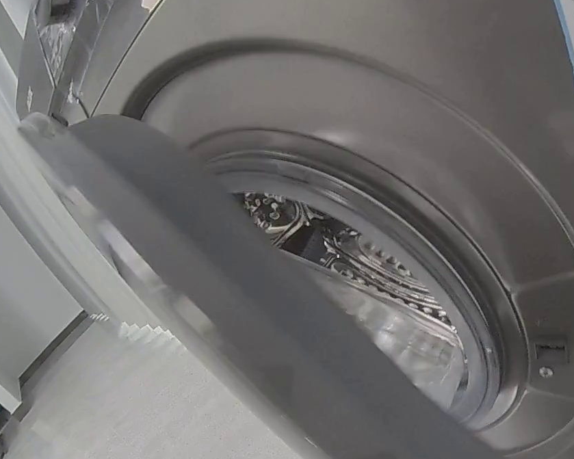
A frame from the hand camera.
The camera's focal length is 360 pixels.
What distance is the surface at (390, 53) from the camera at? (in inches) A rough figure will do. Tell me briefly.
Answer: From the viewpoint of this photo, the surface at (390, 53) is 5 inches away.
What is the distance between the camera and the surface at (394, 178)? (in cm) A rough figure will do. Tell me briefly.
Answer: The z-distance from the camera to the surface at (394, 178) is 16 centimeters.
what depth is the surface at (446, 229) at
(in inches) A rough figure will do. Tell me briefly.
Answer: The estimated depth of the surface at (446, 229) from the camera is 6 inches.
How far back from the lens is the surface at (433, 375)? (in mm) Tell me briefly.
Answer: From where the picture was taken, the surface at (433, 375) is about 351 millimeters away.
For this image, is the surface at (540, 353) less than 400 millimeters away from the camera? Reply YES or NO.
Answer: YES
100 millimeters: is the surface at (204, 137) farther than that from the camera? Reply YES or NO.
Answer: YES
